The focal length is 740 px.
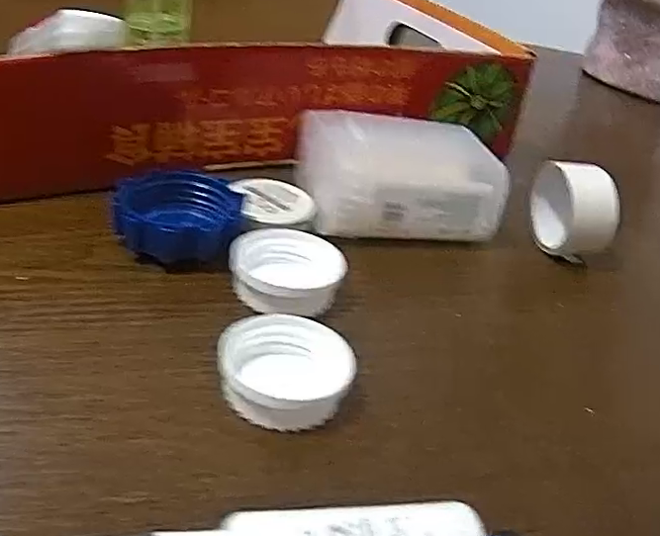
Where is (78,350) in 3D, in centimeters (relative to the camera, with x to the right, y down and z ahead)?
(-8.5, 2.7, 24.1)

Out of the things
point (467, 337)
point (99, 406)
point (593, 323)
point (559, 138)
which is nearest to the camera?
point (99, 406)

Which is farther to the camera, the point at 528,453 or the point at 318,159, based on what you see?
the point at 318,159

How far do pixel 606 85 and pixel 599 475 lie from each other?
22.43 inches

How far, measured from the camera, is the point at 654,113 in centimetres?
65.6

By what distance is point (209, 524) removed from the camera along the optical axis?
0.189 metres

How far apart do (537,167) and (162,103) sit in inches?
9.63

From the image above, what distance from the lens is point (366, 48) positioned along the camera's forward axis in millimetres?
353

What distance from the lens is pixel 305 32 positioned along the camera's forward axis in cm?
58.2

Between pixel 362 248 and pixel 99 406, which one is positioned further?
pixel 362 248

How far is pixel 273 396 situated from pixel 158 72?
17.0cm

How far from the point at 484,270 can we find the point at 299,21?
0.328 meters

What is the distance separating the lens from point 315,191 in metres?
0.332

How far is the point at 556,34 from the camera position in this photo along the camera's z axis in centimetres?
119.1

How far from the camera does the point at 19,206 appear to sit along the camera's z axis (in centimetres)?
31.7

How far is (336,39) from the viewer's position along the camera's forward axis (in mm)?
583

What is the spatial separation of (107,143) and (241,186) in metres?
0.065

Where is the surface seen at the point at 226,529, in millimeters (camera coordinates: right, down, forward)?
(-23, 59, 160)

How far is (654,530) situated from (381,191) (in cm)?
17.4

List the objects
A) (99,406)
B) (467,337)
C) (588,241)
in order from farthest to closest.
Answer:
(588,241) → (467,337) → (99,406)

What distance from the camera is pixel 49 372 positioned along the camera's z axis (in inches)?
9.02

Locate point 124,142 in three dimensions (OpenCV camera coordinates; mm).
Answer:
(-92, -59, 326)

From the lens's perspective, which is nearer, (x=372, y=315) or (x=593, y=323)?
(x=372, y=315)
